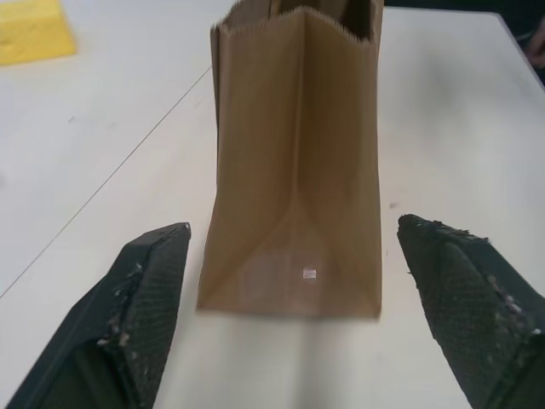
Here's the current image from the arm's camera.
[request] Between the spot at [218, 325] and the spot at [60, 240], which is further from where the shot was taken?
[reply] spot at [60, 240]
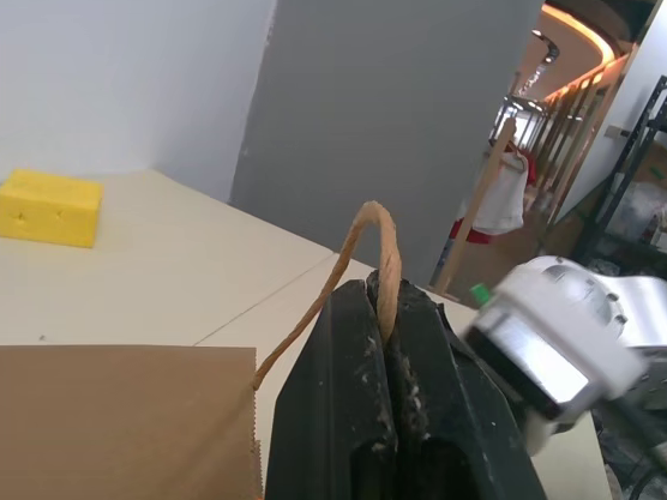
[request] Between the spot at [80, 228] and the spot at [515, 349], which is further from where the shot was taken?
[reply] spot at [80, 228]
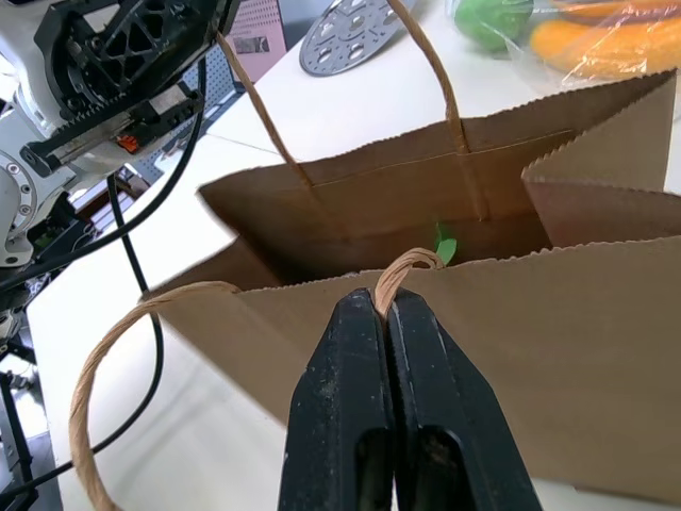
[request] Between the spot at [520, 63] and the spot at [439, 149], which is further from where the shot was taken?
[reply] spot at [520, 63]
